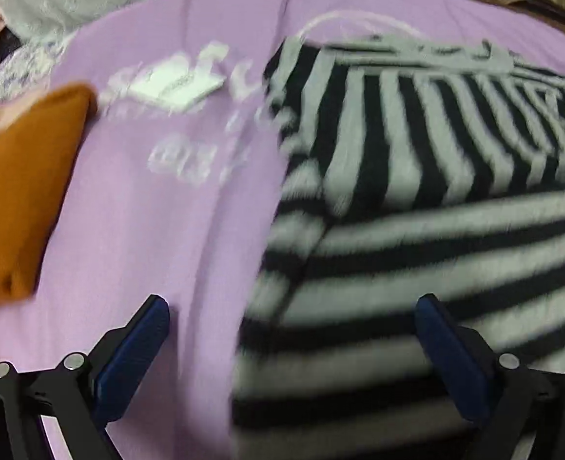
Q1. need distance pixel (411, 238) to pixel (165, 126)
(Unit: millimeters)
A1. 167

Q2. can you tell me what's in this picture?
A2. a black and pale grey striped piece of fabric lies partly folded on a lilac cloth, with an orange-brown object at the left and two dark gripper fingers at the bottom.

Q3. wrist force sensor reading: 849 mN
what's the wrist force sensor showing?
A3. 849 mN

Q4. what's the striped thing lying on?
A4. a light purple cloth

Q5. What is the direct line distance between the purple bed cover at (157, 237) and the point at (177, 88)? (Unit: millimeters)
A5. 141

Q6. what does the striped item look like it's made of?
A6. it looks like it's made of soft fabric.

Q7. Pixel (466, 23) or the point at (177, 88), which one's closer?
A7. point at (177, 88)

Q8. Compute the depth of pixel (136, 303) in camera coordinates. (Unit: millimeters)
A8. 117

